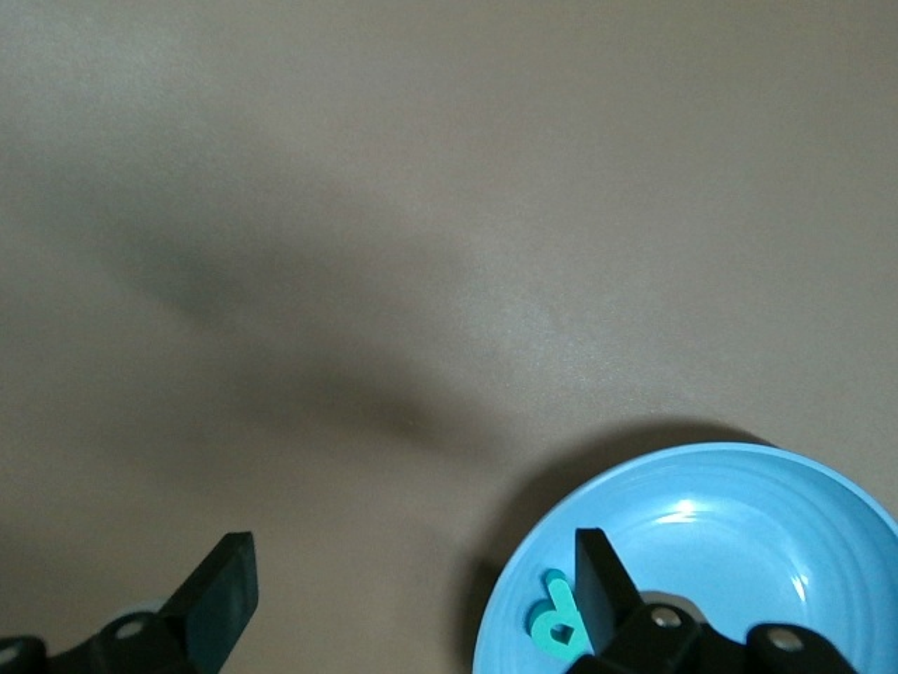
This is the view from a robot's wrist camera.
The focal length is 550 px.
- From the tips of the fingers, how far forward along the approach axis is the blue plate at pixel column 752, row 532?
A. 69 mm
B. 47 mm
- A.
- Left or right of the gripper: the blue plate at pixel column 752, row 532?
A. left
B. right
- B.
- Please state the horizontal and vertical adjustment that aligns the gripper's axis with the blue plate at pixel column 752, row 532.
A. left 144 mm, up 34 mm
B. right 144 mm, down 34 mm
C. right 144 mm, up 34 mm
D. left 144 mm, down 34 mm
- B.
